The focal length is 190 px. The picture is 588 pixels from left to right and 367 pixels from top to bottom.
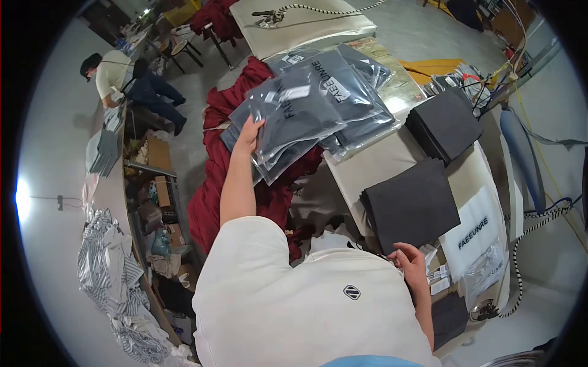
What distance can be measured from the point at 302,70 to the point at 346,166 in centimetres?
42.9

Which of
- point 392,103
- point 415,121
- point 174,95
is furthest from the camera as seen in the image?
point 174,95

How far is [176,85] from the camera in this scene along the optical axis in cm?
151.9

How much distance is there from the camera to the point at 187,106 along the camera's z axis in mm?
1733

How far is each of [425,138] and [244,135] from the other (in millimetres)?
668

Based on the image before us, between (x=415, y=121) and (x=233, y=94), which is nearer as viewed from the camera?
(x=415, y=121)

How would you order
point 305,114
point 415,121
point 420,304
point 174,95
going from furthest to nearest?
point 174,95, point 415,121, point 305,114, point 420,304

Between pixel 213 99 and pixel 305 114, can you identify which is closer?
pixel 305 114

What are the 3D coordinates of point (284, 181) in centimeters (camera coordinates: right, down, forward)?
(-10.5, -3.0, 82.8)

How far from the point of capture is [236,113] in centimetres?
73.4

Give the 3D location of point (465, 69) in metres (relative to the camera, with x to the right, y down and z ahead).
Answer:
(1.425, -1.083, 1.002)

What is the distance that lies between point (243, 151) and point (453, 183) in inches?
34.28

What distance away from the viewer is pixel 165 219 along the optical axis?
1382 mm

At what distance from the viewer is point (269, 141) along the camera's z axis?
0.536m

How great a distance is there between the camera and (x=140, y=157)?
4.600 ft

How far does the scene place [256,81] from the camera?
2.654 ft

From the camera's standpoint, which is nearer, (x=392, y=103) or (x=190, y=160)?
(x=392, y=103)

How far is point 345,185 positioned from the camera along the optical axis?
74.1 cm

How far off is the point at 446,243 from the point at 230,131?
113.0cm

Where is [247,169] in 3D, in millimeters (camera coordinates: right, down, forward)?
(-178, -56, 528)

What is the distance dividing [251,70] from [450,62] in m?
2.341

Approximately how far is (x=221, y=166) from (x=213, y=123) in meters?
0.296

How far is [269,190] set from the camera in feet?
2.584
